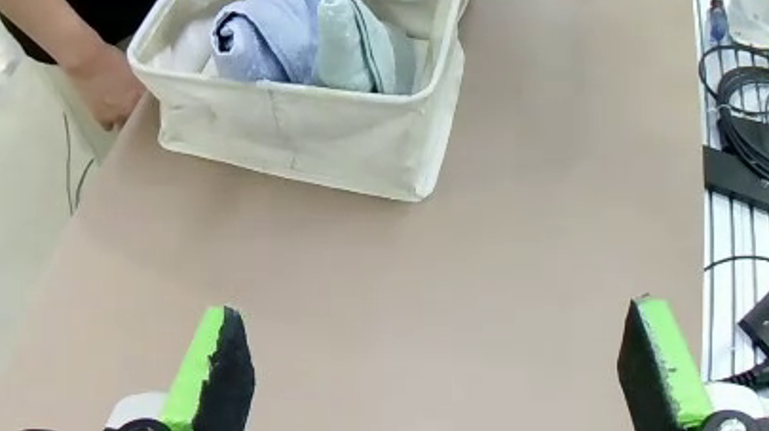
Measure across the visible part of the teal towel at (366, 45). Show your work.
Physical size ≈ 6.9 cm
Opposite edges: (364, 91), (368, 7)
Size in the image = √((368 - 364)² + (91 - 7)²) = 84 px
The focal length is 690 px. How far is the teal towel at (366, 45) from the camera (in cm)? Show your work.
Distance = focal length × physical size / size in the image = 690 × 6.9 / 84 = 56.7 cm
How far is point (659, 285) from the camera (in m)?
0.595
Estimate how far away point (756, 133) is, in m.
0.886
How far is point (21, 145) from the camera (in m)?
1.709
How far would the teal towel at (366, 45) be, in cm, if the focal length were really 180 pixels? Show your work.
Distance = focal length × physical size / size in the image = 180 × 6.9 / 84 = 14.8 cm
